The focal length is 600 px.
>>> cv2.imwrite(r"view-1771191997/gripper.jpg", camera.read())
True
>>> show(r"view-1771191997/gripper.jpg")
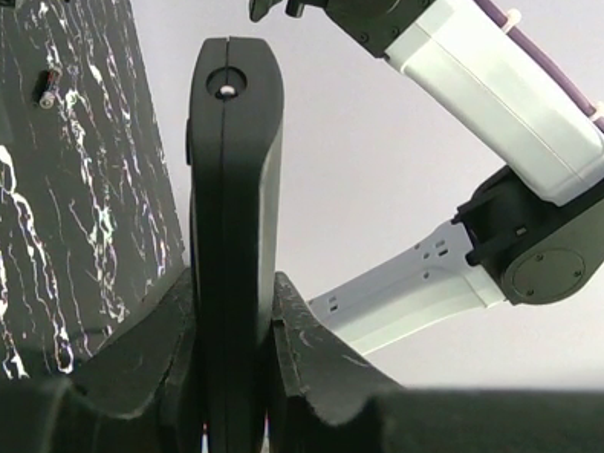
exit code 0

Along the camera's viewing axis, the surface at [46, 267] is 41.9 cm out.
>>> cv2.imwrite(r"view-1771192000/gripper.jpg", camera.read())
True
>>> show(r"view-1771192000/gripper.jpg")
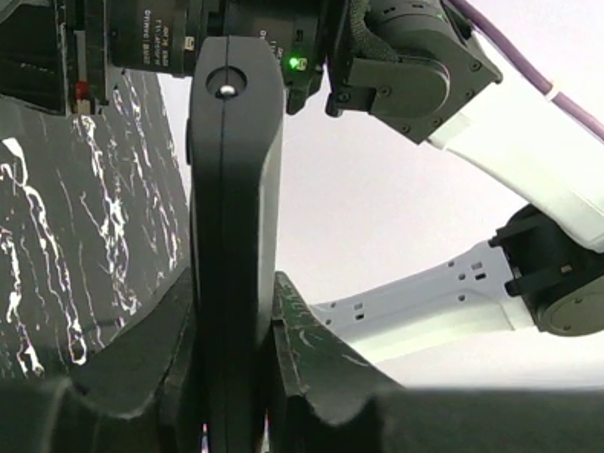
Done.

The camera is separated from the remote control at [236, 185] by 7.6 cm.
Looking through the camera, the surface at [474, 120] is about 34.3 cm away.
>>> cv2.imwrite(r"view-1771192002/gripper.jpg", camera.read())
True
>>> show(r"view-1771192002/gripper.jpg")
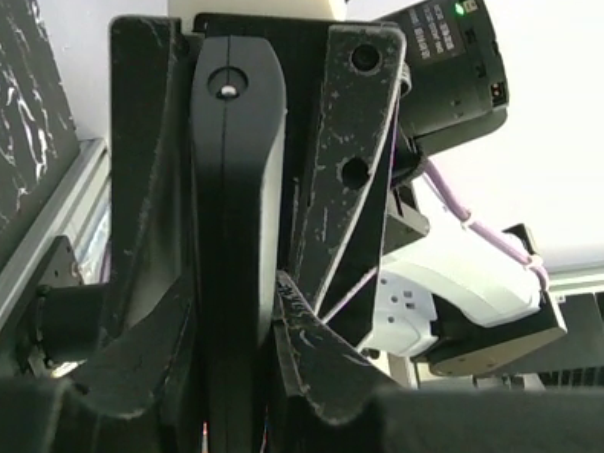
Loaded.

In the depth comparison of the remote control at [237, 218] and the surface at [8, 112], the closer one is the remote control at [237, 218].
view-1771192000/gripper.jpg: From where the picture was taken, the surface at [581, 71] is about 79.4 cm away.
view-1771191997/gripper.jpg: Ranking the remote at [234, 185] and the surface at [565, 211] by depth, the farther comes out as the surface at [565, 211].
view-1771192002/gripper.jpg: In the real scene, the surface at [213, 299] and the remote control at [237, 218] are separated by 1.6 cm, point to point.
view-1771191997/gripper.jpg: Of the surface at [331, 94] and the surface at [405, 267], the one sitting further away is the surface at [331, 94].
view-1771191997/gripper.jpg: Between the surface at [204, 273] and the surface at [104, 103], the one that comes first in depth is the surface at [204, 273].
